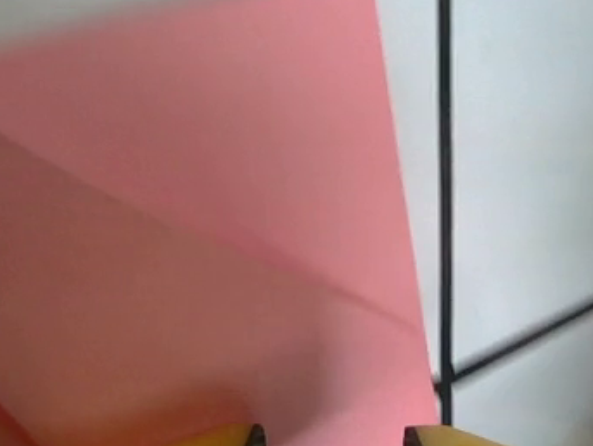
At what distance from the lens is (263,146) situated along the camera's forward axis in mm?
94

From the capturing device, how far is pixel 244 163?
0.092 metres

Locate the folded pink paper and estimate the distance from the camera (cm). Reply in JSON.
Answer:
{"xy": [154, 220], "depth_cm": 8.4}

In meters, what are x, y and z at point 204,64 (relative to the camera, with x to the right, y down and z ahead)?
(-0.011, -0.020, 0.086)

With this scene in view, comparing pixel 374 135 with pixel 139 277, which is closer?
pixel 139 277

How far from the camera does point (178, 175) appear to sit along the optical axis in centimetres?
8.5

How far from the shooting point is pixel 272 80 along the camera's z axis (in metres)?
0.093

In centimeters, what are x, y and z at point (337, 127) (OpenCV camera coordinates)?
(0.6, -1.4, 10.2)

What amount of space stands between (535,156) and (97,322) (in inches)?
3.80

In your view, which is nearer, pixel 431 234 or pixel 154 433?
pixel 154 433

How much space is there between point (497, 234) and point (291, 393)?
0.183 ft

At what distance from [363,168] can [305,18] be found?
2.5 cm

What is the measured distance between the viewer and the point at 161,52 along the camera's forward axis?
82 mm

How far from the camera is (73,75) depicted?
0.075 m

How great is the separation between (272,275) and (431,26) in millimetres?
51

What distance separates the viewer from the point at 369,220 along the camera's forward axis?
10.9 centimetres

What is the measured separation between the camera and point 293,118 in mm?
96
